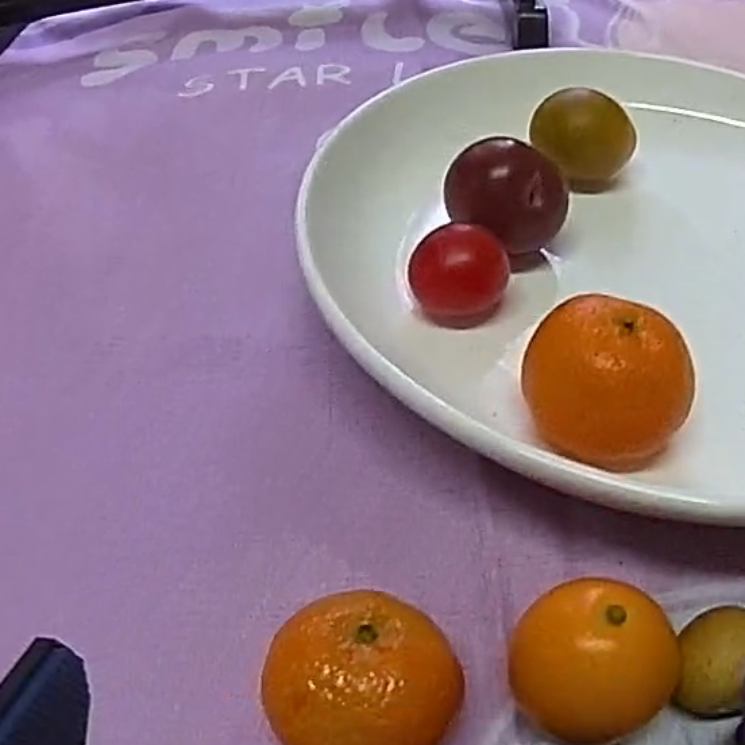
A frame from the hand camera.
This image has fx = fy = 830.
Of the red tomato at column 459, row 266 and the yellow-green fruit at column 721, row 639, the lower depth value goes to the yellow-green fruit.
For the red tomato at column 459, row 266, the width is 3.1 centimeters.
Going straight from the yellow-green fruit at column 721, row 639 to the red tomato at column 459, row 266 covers 13.2 centimeters.
